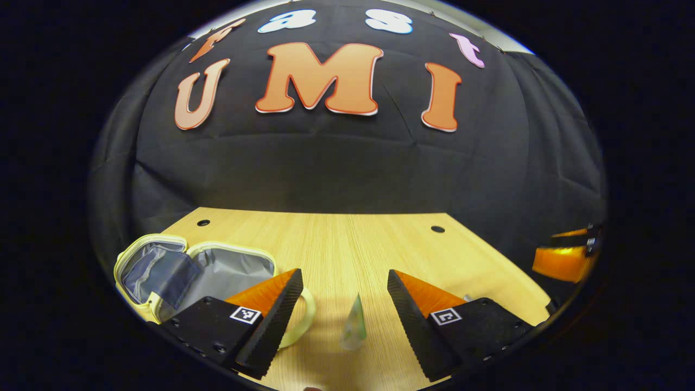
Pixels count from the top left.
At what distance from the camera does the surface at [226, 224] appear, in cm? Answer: 52.1 cm.
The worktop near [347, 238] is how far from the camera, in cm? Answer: That's 51.3 cm.
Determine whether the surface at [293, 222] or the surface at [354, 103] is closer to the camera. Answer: Should be the surface at [354, 103].
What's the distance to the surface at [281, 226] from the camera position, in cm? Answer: Approximately 55.1 cm.
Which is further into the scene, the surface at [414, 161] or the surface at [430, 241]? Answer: The surface at [414, 161] is further.
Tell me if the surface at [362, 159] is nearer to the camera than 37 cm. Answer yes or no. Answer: no
